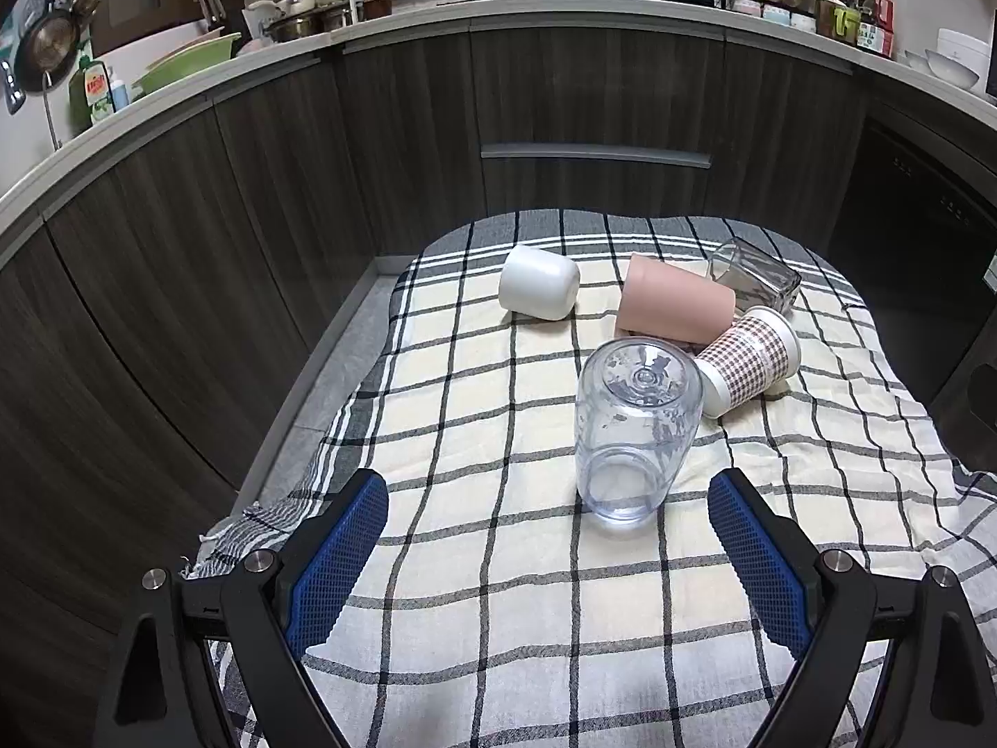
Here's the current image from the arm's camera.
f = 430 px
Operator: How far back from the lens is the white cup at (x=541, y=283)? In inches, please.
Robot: About 15.5 in.
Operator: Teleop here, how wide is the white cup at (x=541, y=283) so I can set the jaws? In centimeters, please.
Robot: It's about 7.3 cm across.
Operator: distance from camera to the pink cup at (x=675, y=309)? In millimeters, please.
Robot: The pink cup at (x=675, y=309) sits about 368 mm away.
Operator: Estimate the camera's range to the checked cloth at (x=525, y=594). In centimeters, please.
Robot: Somewhere near 24.4 cm.
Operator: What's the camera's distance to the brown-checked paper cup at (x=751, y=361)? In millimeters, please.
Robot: 314 mm or so.
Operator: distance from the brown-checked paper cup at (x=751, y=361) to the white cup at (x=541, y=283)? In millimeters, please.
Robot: Around 200 mm.
